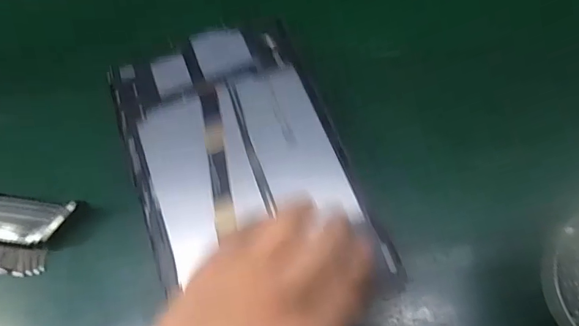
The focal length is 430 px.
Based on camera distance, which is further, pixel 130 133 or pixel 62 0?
pixel 62 0

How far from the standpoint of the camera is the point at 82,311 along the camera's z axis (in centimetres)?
33.2

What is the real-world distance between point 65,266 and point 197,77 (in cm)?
17.9

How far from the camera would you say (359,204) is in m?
0.30

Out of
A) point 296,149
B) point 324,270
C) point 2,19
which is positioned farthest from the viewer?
point 2,19

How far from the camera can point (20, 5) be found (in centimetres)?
55.4

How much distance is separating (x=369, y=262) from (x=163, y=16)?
0.55 meters

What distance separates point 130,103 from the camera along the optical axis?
0.35m

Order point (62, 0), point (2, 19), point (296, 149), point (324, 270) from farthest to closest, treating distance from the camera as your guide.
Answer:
1. point (62, 0)
2. point (2, 19)
3. point (296, 149)
4. point (324, 270)

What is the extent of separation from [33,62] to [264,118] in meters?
0.39

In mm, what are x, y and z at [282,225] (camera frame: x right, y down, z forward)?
(-4, 37, 257)

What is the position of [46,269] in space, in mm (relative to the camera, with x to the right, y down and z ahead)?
(-185, 81, 331)

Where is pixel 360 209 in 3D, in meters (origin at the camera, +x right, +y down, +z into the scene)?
(0.049, 0.032, 0.301)

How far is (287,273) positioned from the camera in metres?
0.23

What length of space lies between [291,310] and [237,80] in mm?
192

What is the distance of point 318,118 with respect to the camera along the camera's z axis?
12.91 inches

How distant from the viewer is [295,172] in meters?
0.32

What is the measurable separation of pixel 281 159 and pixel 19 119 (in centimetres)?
38.7

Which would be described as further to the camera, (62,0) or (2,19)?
(62,0)

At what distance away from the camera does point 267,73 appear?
34.6 centimetres

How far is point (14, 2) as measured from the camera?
54.8 centimetres

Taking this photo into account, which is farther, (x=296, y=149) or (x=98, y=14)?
(x=98, y=14)

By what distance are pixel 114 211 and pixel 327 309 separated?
21.1cm
